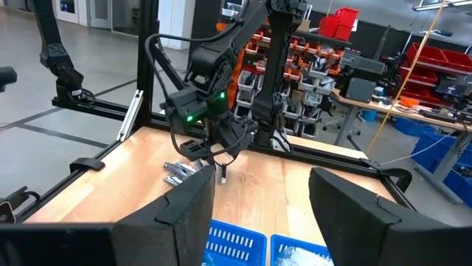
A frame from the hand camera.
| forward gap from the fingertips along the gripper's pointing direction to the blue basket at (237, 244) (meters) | 0.179 |
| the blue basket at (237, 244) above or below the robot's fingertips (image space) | below |
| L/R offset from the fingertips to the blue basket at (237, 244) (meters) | left by 0.011 |
